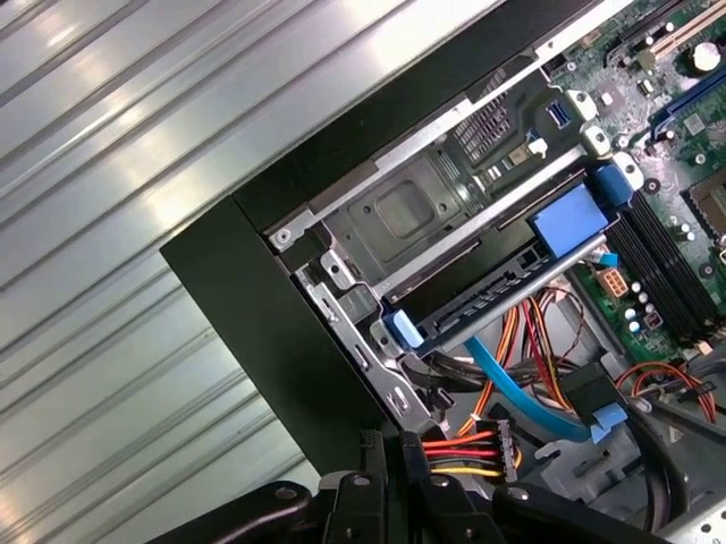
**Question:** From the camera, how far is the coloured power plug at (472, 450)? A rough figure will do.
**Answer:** Roughly 18 cm from the viewpoint.

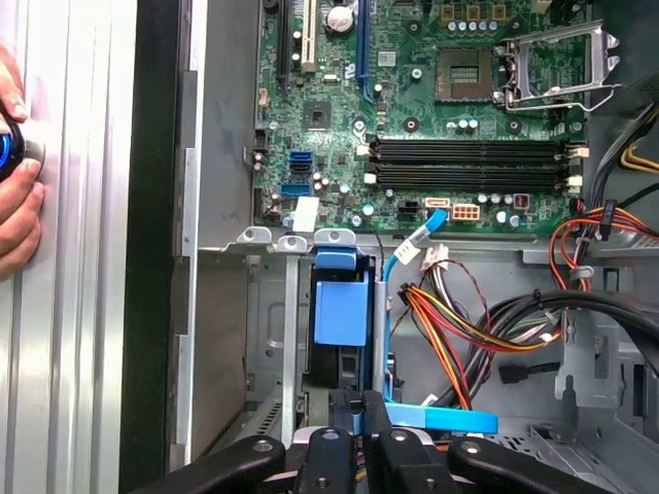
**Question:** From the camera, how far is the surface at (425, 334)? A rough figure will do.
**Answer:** Roughly 25 cm from the viewpoint.

